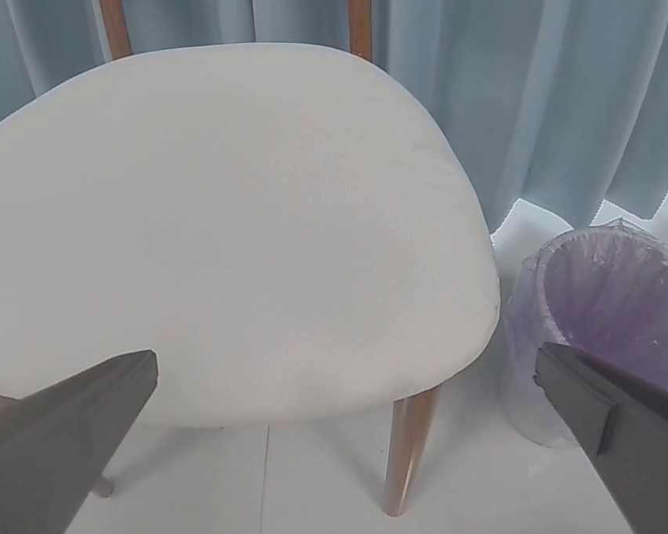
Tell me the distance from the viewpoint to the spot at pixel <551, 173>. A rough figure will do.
0.71m
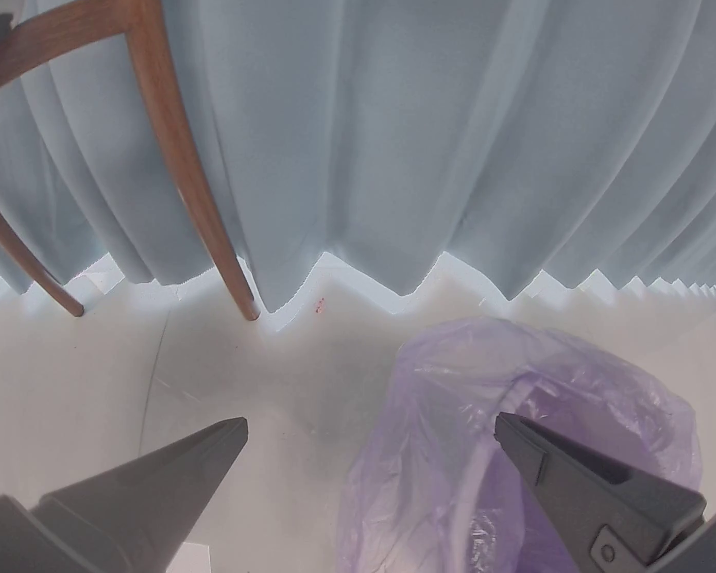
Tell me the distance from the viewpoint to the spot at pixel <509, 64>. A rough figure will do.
0.16m
